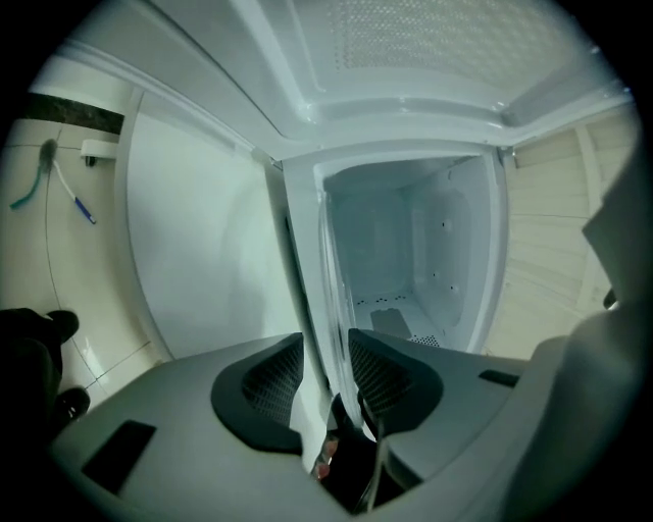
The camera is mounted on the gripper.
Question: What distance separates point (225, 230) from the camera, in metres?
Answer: 0.096

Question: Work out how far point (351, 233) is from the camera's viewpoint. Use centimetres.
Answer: 36.0

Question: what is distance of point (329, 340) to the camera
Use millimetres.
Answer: 173

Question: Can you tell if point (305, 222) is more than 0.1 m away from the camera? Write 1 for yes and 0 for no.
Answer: 1

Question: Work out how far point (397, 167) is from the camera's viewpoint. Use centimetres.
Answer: 18.7

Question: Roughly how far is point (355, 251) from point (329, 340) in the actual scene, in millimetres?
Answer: 242

